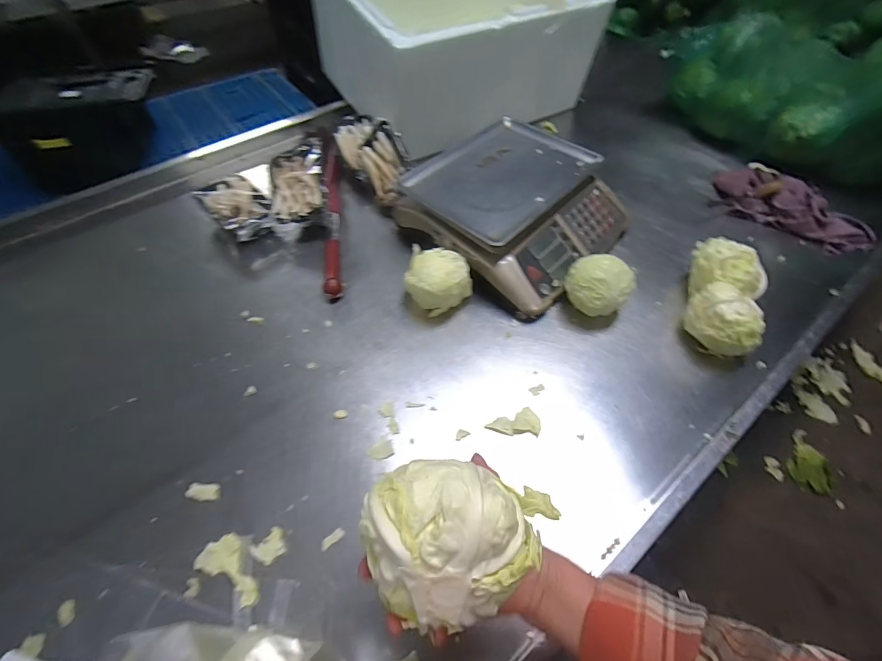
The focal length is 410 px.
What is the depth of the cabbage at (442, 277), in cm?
68.2
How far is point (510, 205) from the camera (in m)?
0.717
